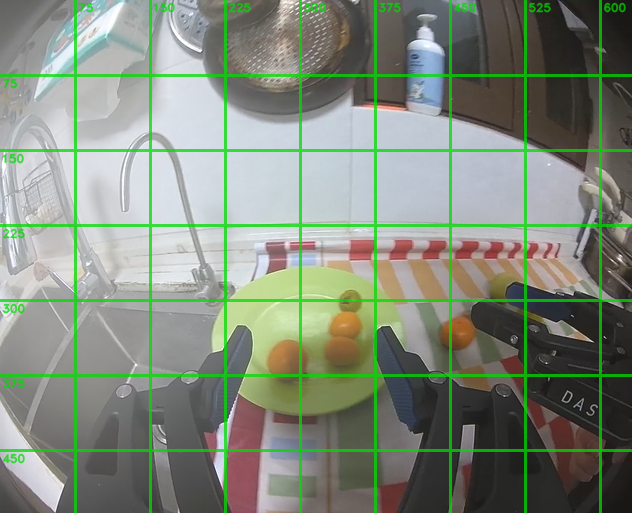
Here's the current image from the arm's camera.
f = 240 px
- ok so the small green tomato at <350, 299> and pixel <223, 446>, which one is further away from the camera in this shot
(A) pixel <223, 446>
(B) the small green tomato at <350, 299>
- B
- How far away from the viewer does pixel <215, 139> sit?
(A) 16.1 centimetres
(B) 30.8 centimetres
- B
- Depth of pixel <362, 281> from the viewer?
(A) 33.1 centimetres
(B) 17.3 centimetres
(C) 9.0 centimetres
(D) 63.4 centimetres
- A
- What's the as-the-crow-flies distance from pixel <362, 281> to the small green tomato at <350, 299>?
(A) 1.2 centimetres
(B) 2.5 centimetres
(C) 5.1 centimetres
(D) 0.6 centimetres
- C
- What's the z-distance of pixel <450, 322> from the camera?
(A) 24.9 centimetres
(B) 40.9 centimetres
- A
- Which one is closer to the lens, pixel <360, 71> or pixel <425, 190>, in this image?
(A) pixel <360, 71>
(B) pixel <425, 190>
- A
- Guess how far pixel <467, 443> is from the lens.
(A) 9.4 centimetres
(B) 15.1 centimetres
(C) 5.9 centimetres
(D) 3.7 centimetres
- B
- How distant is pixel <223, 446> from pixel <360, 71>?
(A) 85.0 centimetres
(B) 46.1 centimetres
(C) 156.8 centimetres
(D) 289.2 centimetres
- B
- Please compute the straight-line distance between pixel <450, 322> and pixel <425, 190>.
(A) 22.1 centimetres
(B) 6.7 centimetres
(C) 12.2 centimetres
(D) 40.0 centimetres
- A
